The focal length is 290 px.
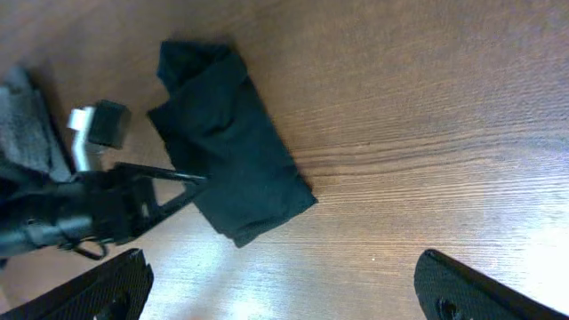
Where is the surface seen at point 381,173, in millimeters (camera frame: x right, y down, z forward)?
(93, 14, 268)

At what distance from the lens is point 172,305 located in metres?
0.457

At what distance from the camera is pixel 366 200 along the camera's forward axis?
27.9cm

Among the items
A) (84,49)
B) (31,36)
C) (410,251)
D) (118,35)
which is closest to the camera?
(410,251)

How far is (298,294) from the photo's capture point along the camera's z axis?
341 mm

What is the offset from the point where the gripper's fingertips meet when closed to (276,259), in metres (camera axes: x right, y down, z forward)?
(-0.006, 0.084, 0.248)

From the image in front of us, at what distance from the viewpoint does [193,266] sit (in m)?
0.413

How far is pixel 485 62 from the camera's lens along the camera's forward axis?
0.215 metres

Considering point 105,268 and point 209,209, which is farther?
point 209,209

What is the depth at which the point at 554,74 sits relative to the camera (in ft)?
0.657

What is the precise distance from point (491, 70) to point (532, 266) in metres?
0.160

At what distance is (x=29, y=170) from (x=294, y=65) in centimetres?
26.6

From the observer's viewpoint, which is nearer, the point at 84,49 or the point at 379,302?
the point at 379,302

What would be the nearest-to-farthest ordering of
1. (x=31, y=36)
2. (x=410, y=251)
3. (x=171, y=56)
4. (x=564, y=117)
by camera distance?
(x=564, y=117) → (x=410, y=251) → (x=171, y=56) → (x=31, y=36)

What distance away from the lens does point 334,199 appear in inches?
11.57

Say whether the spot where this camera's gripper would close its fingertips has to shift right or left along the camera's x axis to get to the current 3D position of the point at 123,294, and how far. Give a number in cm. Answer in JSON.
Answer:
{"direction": "left", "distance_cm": 4.5}

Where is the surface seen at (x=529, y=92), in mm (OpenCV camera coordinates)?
(181, -48, 208)

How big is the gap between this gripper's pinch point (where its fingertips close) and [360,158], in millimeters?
196

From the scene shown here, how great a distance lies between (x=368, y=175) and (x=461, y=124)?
0.088 m

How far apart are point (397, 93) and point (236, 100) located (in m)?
0.160

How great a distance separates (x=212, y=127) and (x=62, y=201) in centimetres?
15.2

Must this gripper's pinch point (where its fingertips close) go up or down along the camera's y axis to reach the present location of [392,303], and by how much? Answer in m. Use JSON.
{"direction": "down", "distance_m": 0.112}

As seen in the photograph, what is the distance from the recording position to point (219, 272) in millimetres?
392

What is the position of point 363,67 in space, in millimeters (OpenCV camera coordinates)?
(72, -81, 254)

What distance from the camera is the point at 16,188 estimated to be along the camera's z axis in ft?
0.800

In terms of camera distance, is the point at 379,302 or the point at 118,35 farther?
the point at 118,35

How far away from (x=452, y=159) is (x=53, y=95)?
58.2 cm
